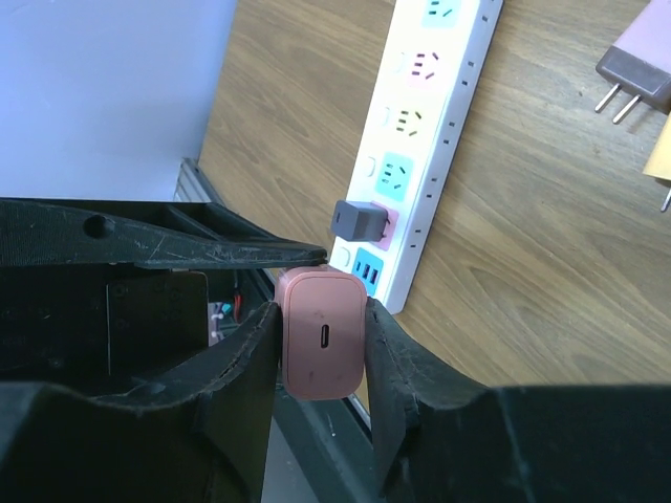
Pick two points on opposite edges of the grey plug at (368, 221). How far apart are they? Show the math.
Physical size ≈ 4.5 cm
Opposite edges: (333, 220), (388, 223)
Size in pixels = √((388 - 333)² + (223 - 220)²) = 55 px
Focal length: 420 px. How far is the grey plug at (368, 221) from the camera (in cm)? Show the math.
Distance = focal length × physical size / size in pixels = 420 × 4.5 / 55 = 34.4 cm
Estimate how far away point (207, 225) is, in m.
0.196
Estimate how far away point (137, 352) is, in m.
0.184
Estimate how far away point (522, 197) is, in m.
0.279
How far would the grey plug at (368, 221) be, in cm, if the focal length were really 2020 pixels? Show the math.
Distance = focal length × physical size / size in pixels = 2020 × 4.5 / 55 = 165.3 cm
